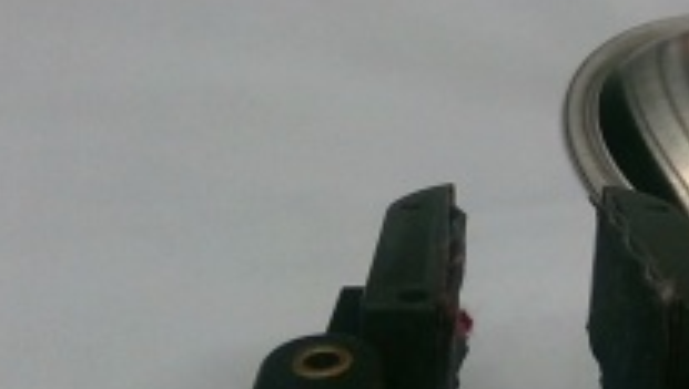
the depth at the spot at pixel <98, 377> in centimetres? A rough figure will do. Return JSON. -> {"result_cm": 14}
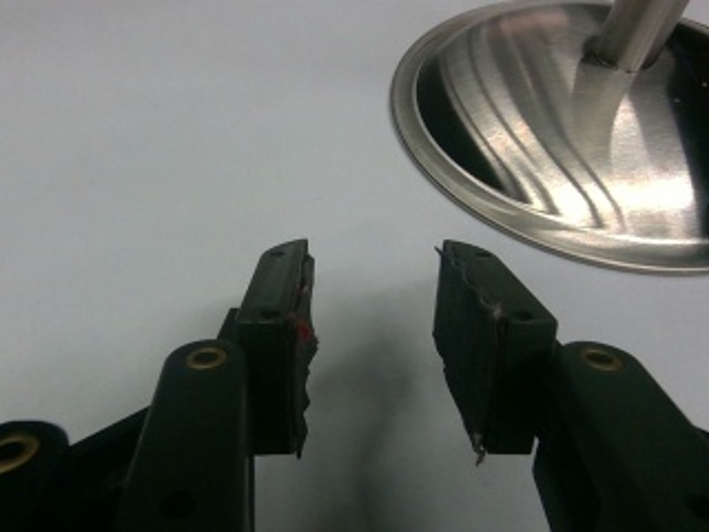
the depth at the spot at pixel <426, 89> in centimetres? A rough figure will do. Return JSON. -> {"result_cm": 17}
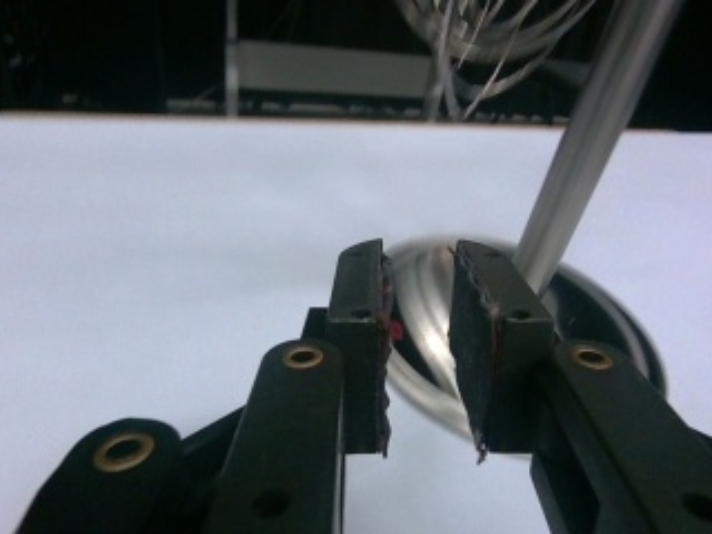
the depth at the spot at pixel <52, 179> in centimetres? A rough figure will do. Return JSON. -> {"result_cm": 27}
